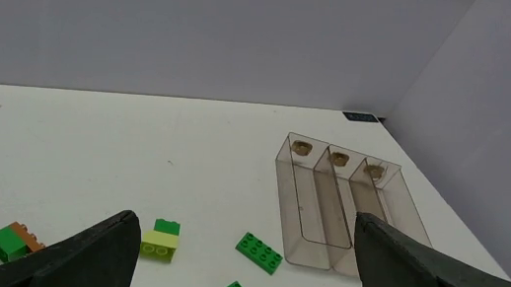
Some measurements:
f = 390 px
- If you had to nudge the yellow-green lego seen at 160,245 out of the gripper's reach, which direction, left or right, in the camera frame would you nudge it? Answer in JSON.
- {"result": "left"}
- If the image were mistakenly rotated 180 degrees, which side of centre would the dark green square lego seen at 8,247 land on, right or left? Answer in JSON.
- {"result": "right"}
- If someone looks at this photo as it is, which side, right or left, should they search for the dark green square lego seen at 8,247? Answer in JSON.
- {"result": "left"}
